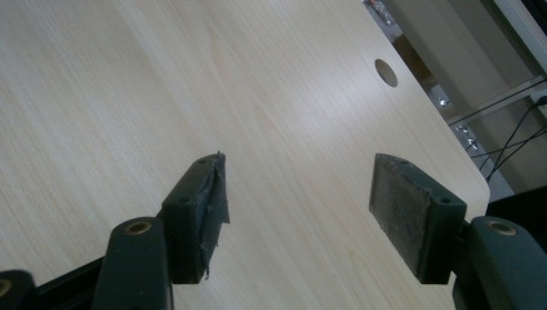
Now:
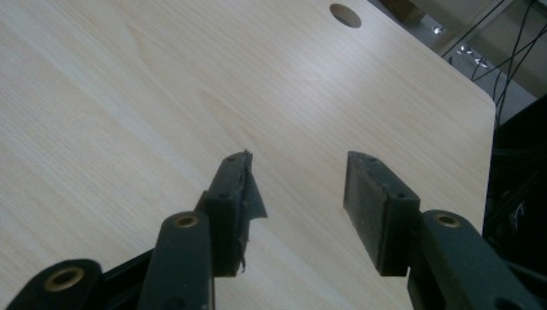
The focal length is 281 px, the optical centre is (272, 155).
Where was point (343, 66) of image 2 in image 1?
[376, 119]
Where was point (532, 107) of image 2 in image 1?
[509, 200]
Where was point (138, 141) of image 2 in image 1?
[195, 135]
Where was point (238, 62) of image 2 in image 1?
[291, 88]
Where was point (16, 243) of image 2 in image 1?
[72, 200]
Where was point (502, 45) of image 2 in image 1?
[497, 136]
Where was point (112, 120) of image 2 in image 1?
[177, 109]
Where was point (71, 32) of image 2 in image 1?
[159, 17]
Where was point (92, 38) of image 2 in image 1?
[175, 27]
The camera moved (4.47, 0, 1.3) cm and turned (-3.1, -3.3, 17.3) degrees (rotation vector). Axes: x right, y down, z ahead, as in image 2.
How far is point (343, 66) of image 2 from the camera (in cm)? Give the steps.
In image 1: (376, 119)
Lens distortion: small
Corrected for the turn = (376, 119) rotated by (3.1, 3.3, -17.3) degrees = (377, 70)
Parallax in x = 377 - 343 = 34 px
Pixels from centre = 377 - 272 = 105 px
Depth = (focal length * move right - pixels from centre * move ahead) / parallax = (281 * 4.47 - 105 * 1.3) / 34 = (1256.07 - 136.5) / 34 = 1119.57 / 34 = 32.9 cm
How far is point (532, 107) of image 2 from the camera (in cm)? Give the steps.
In image 1: (509, 200)
Lens distortion: small
Corrected for the turn = (509, 200) rotated by (3.1, 3.3, -17.3) degrees = (538, 108)
Parallax in x = 538 - 532 = 6 px, too small to triangulate
Estimated depth ~ 114.2 cm
